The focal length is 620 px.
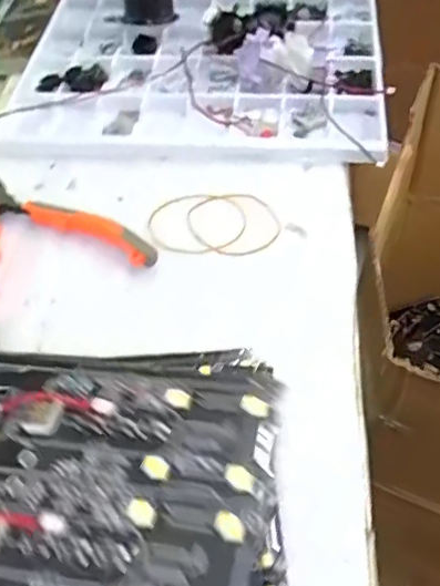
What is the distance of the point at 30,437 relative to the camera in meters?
0.188

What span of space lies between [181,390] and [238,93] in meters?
0.387

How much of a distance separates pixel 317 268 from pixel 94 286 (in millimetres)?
150

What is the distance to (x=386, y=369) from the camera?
0.471 metres

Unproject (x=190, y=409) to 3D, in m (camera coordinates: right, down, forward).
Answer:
(-0.009, 0.036, 0.190)

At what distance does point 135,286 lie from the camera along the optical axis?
0.413 metres

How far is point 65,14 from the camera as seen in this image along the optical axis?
2.057 ft

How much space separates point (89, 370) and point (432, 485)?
1.475 ft

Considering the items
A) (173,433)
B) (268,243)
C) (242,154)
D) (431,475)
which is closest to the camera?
(173,433)

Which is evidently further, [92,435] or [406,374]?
[406,374]

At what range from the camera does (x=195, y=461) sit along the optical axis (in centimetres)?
17.7

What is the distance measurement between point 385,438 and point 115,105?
1.213 ft

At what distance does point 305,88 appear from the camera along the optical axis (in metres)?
0.524

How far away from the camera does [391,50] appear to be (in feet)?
4.919

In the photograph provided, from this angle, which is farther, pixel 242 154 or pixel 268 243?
pixel 242 154

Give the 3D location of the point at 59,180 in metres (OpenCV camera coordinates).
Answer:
(-0.126, -0.088, 0.480)

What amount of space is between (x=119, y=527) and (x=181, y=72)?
46.1 centimetres

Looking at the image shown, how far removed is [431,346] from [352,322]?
65.6cm

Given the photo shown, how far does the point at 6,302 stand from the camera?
403mm

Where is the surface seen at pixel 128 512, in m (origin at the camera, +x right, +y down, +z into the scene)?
(-0.025, 0.059, 0.166)

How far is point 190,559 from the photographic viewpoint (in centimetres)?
15.5

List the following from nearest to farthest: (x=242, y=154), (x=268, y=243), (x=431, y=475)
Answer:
(x=268, y=243) → (x=242, y=154) → (x=431, y=475)

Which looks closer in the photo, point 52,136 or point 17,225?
point 17,225
